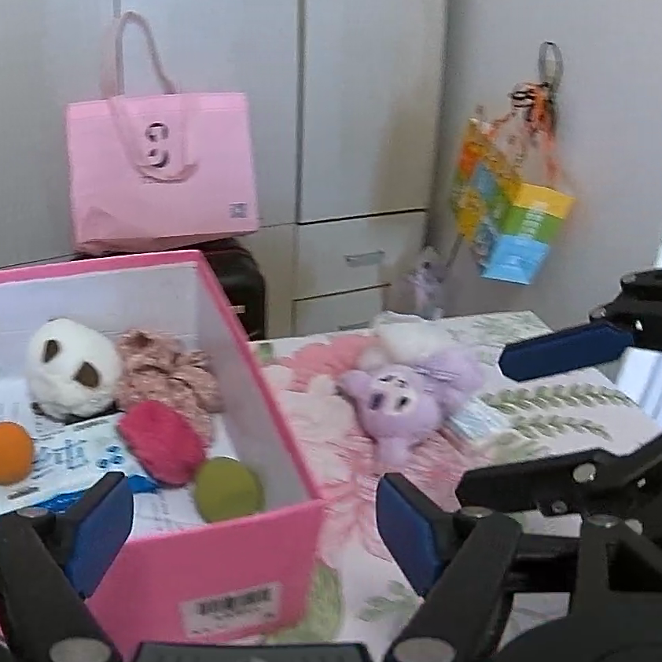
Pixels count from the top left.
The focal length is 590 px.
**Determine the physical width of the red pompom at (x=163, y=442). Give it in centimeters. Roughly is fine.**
Close to 4 centimeters.

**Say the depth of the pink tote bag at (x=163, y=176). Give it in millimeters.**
About 956 millimeters from the camera.

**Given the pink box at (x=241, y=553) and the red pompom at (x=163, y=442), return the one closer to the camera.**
Going with the pink box.

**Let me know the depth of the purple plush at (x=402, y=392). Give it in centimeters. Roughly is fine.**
The purple plush at (x=402, y=392) sits about 44 centimeters away.

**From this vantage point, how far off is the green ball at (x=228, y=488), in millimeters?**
Looks like 366 millimeters.

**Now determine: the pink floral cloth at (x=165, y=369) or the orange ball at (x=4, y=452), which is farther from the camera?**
The farther one is the pink floral cloth.

